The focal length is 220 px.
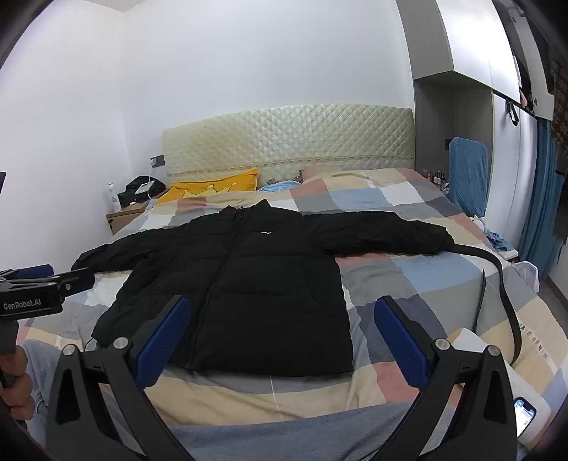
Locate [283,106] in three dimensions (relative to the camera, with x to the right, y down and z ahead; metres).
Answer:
(0.010, -0.806, 1.216)

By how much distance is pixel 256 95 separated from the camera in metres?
1.241

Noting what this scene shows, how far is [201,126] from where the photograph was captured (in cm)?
127.2

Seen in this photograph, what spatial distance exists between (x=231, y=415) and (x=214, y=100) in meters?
1.632

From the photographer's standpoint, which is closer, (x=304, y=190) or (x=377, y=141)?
(x=304, y=190)

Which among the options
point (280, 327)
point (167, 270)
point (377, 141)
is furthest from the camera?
point (377, 141)

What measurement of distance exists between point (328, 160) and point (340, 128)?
0.734 feet

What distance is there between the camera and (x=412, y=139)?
1.179 meters

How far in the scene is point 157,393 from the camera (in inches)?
10.46

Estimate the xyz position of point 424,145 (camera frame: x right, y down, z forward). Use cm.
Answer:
(100.0, -61.8, 119.6)

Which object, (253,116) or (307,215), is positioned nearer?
(307,215)

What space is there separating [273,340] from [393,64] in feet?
5.682

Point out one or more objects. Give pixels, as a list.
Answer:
- black belt [502, 291]
- wardrobe [462, 43]
- phone [524, 420]

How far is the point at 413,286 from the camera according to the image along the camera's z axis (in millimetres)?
460

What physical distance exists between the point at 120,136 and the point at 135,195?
0.594 metres

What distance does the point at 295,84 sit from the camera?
3.911 ft

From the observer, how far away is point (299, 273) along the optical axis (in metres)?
0.505

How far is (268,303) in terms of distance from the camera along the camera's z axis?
0.405 metres
